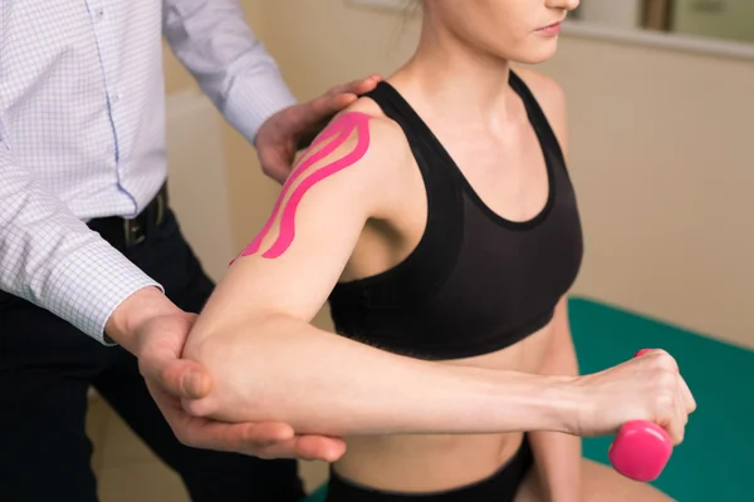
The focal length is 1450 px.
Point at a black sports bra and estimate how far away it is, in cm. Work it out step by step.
Location: (465, 257)
Edges: (400, 353), (553, 134)
Span in pixels = √((553 − 400)² + (353 − 134)²) = 267 px
Actual span ≈ 21.9 cm
Distance = focal length × actual span ÷ span in pixels = 1450 × 21.9 ÷ 267 = 118.9 cm
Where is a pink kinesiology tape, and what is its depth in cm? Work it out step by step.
Location: (312, 180)
Edges: (248, 255), (363, 113)
Span in pixels = √((363 − 248)² + (255 − 113)²) = 183 px
Actual span ≈ 13.7 cm
Distance = focal length × actual span ÷ span in pixels = 1450 × 13.7 ÷ 183 = 108.6 cm
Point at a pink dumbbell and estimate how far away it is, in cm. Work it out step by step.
Location: (641, 448)
Edges: (639, 480), (647, 349)
Span in pixels = √((647 − 639)² + (480 − 349)²) = 131 px
Actual span ≈ 8.5 cm
Distance = focal length × actual span ÷ span in pixels = 1450 × 8.5 ÷ 131 = 94.1 cm
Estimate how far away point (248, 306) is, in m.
0.99
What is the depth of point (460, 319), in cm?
118.4
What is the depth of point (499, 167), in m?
1.23
